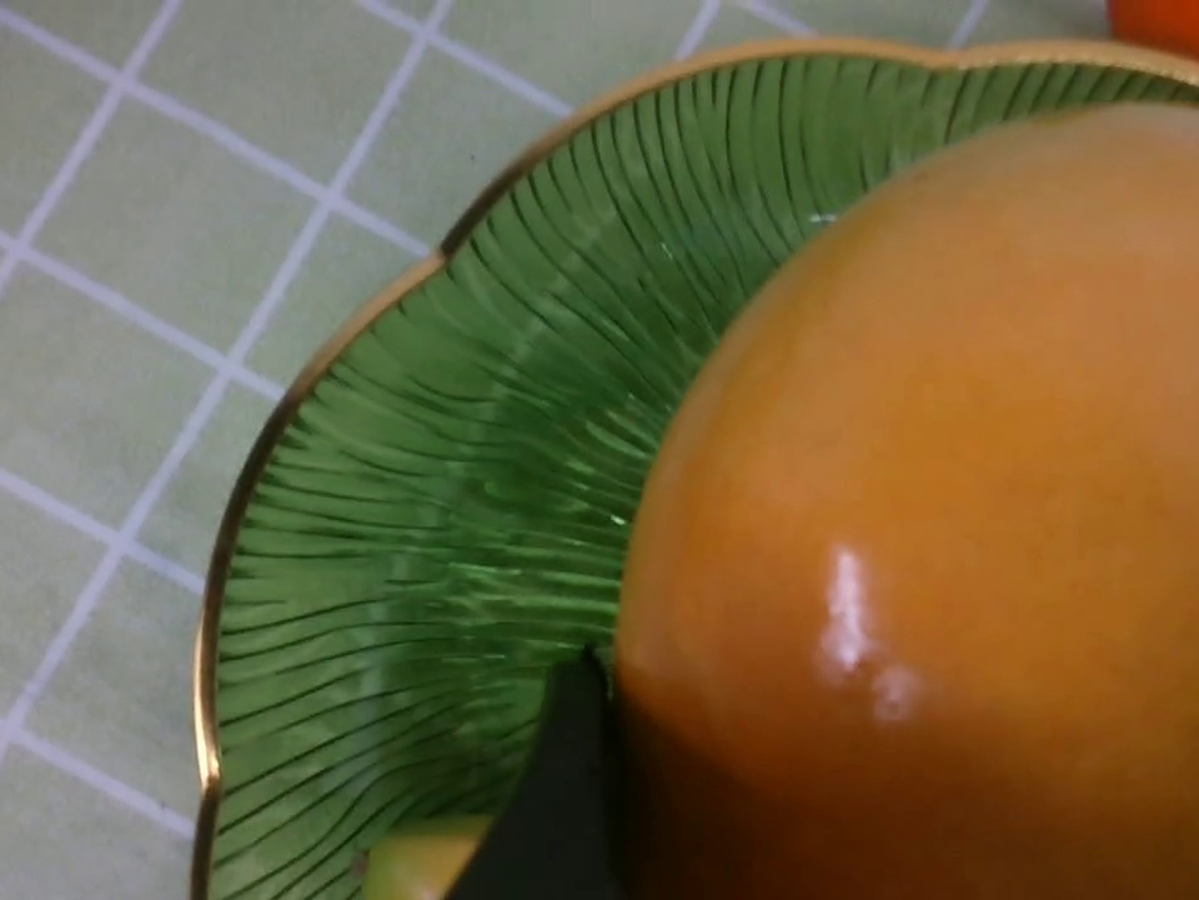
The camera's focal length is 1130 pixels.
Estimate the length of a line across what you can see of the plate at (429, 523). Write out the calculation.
Physical size ~ 17.8 cm
Edge pixels: (198, 761), (993, 46)
Size in the image = sqrt((993 - 198)**2 + (761 - 46)**2) = 1069 px
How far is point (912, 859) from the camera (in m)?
0.088
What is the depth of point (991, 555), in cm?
8.7
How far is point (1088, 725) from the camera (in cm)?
8.4
